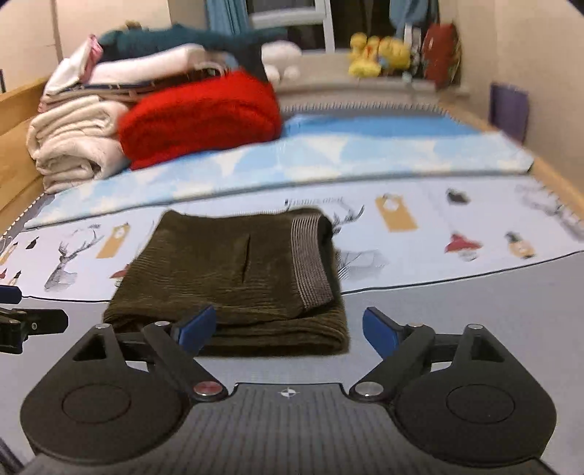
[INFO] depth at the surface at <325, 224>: 37cm
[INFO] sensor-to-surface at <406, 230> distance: 46cm
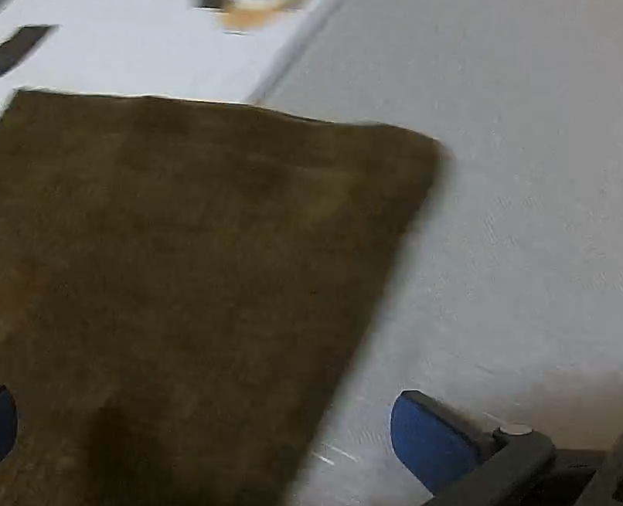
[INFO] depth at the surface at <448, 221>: 19cm
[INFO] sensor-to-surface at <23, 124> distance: 29cm
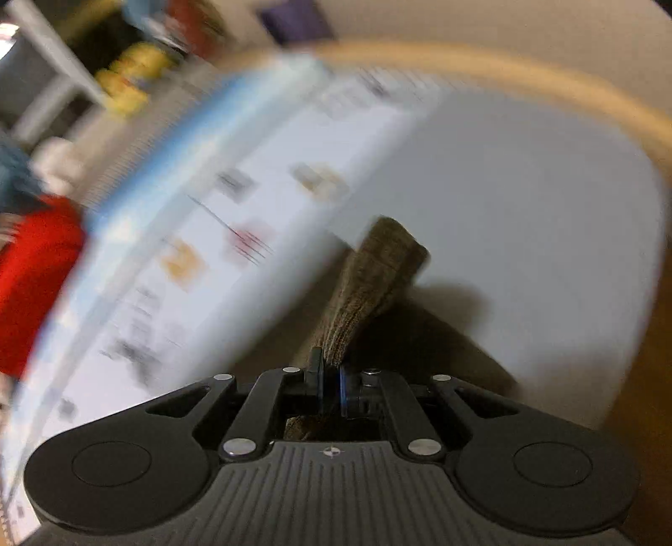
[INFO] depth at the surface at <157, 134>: 109cm
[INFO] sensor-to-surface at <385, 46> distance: 53cm
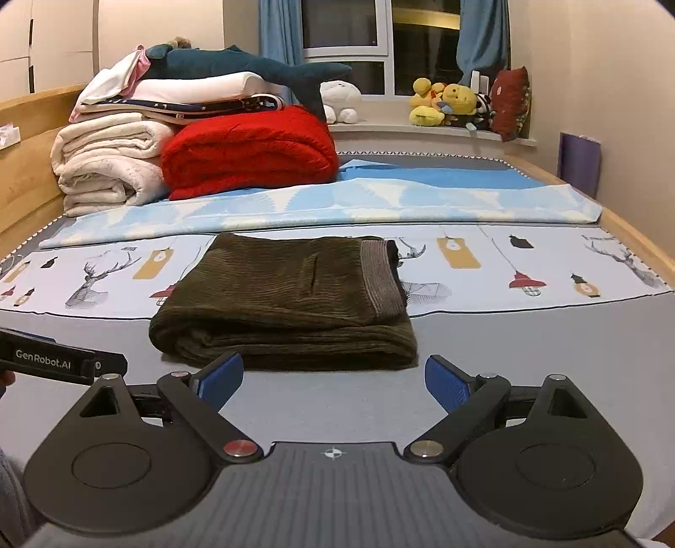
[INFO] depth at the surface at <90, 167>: 85cm
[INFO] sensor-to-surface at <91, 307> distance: 47cm
